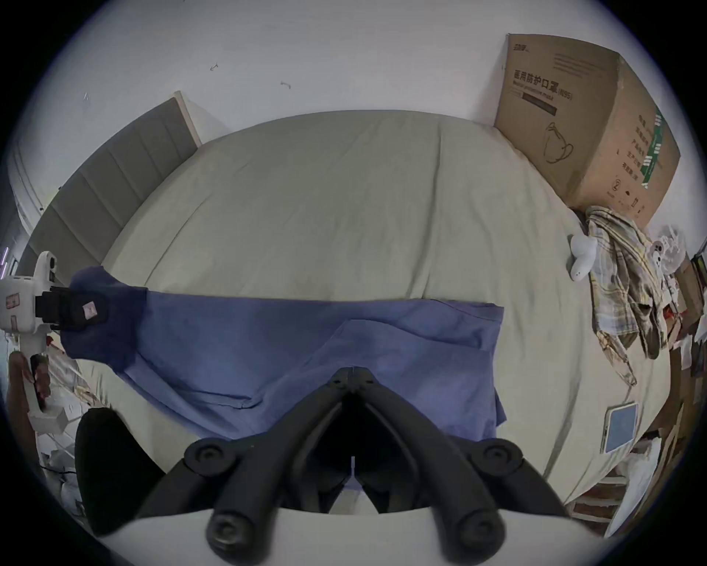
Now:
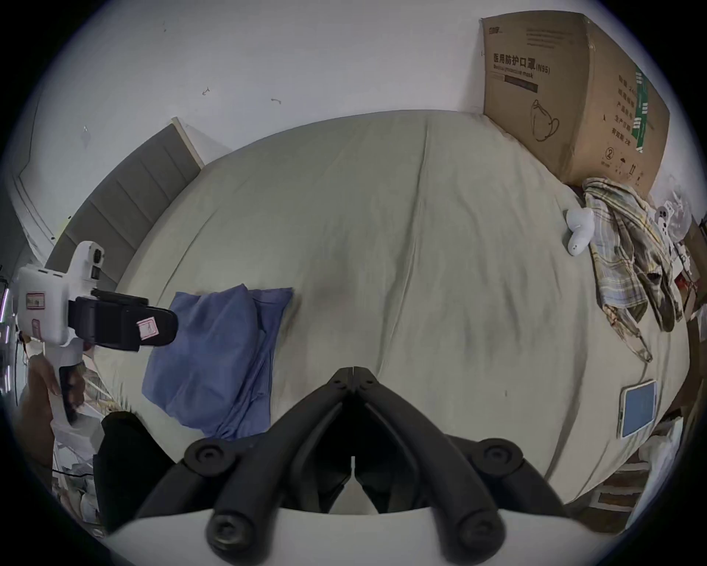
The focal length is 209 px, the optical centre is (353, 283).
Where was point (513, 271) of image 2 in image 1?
[521, 291]
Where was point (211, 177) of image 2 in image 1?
[208, 157]
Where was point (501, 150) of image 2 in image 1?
[511, 167]
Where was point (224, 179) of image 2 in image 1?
[223, 160]
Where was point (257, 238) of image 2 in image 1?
[258, 228]
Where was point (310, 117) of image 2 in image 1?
[318, 106]
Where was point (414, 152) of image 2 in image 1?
[427, 156]
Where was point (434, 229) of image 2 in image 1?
[449, 240]
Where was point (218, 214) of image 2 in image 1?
[215, 197]
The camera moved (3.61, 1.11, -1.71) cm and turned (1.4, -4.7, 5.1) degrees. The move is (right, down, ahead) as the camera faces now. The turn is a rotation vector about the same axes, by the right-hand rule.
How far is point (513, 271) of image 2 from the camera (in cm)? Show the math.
Match in image 1: (521, 291)
Lens distortion: too large to triangulate
Depth by eye: about 21.8 cm
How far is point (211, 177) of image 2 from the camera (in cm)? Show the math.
Match in image 1: (208, 157)
Lens distortion: too large to triangulate
Depth by eye: about 67.7 cm
